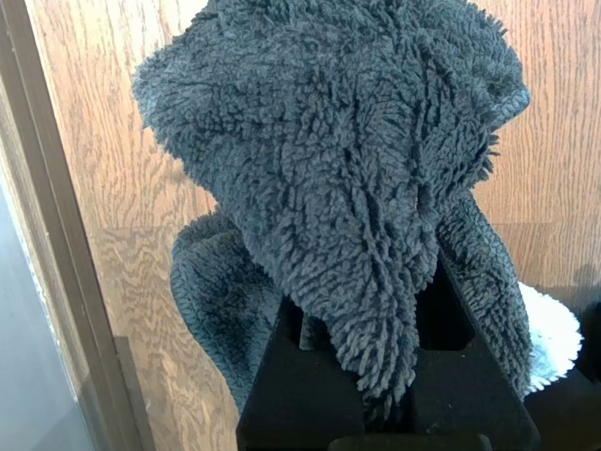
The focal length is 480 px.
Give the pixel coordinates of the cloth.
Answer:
(334, 149)

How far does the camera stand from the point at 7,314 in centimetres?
42.6

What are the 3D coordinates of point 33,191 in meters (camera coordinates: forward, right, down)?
(0.436, -0.237, -0.031)

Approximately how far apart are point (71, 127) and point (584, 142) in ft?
1.650

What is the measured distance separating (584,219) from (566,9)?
21.5 cm

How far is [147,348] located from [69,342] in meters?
0.106

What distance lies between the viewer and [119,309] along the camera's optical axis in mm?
565

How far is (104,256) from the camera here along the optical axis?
53.4 cm

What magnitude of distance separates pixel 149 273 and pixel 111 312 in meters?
0.074

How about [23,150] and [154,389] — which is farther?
[154,389]

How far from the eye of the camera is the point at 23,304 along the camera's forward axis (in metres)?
0.449

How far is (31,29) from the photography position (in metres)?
0.431

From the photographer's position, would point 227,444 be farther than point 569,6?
Yes

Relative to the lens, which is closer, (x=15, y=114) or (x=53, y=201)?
(x=15, y=114)

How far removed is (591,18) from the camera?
41.6 centimetres

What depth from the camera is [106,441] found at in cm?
57.6

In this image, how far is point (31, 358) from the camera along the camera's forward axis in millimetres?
458

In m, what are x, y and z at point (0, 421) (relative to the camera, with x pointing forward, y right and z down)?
(0.417, -0.256, 0.167)
